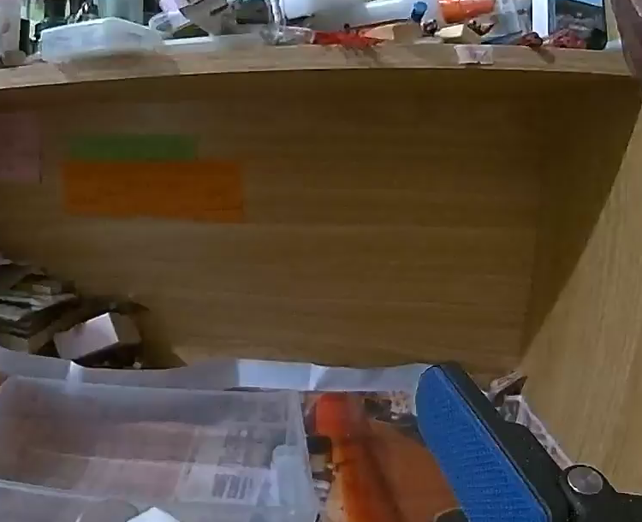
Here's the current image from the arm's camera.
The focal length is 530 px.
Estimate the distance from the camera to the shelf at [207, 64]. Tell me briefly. The camera depth at the shelf at [207, 64] is 11.9 inches.
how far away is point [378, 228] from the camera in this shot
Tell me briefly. Measured from the camera, point [378, 228] is 21.3 inches away.
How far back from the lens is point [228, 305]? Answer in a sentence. From where the picture was taken, point [228, 305] is about 22.3 inches away.
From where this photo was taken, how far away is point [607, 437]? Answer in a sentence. Relative to the camera, point [607, 437] sits at a depth of 13.4 inches.
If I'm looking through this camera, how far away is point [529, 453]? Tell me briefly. Point [529, 453] appears at a camera distance of 3.3 inches.
